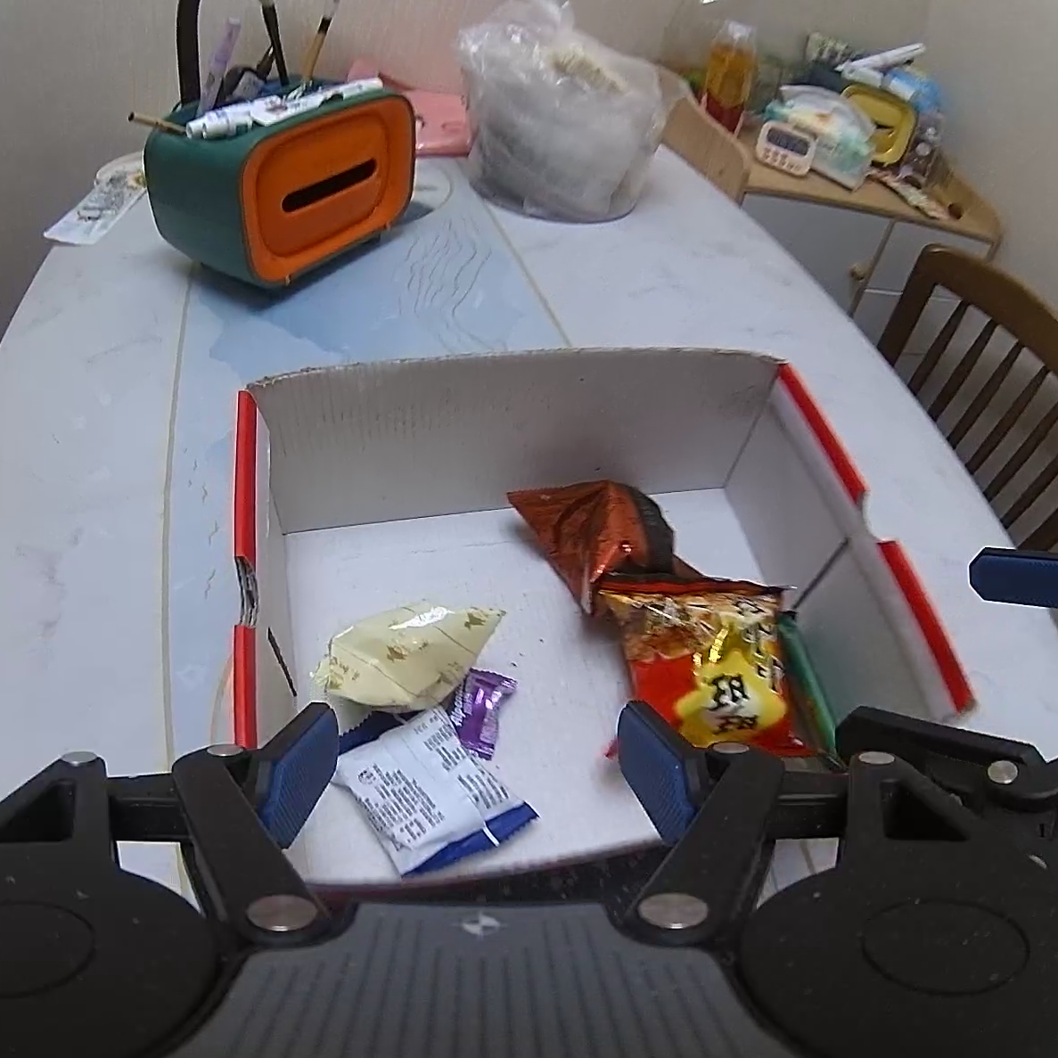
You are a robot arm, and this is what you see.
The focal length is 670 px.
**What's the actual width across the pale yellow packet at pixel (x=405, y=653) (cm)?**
About 4.5 centimetres.

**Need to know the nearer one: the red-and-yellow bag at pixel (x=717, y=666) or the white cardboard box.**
Should be the red-and-yellow bag.

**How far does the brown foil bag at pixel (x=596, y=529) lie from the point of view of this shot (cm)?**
31.4 centimetres or so.

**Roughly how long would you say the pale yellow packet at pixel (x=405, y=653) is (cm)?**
6.3 centimetres end to end.

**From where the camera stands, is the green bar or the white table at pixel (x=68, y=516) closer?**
Going with the green bar.

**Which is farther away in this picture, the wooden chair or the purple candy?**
The wooden chair.

